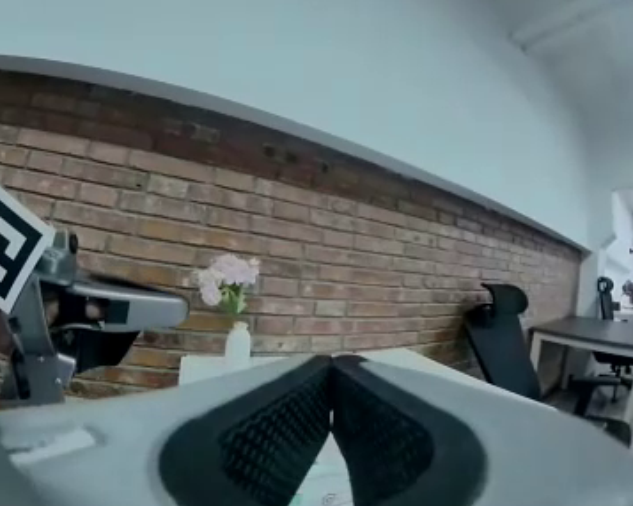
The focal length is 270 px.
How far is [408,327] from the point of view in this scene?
1.055 meters

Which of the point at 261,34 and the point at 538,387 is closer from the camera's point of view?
the point at 261,34

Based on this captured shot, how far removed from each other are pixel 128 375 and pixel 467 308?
1395 millimetres

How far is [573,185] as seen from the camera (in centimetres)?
170.7

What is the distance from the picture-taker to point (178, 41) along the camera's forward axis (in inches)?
21.03

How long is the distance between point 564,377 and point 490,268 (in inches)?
78.64

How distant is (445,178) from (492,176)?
1.201ft

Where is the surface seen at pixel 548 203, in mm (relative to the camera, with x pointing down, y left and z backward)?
(-298, -1552, -1410)

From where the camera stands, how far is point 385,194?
994mm

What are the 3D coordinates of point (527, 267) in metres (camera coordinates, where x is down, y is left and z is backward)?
(0.128, -1.425, -1.526)

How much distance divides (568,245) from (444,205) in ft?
6.286

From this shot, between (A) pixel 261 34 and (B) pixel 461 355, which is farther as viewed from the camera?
(B) pixel 461 355

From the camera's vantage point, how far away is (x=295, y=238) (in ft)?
2.778

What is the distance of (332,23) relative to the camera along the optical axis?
71.5 centimetres

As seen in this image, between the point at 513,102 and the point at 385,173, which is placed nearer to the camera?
the point at 385,173

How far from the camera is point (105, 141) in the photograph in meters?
0.603

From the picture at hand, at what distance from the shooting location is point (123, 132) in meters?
0.621

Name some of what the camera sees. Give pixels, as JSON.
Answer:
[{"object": "pack", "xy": [318, 496]}]
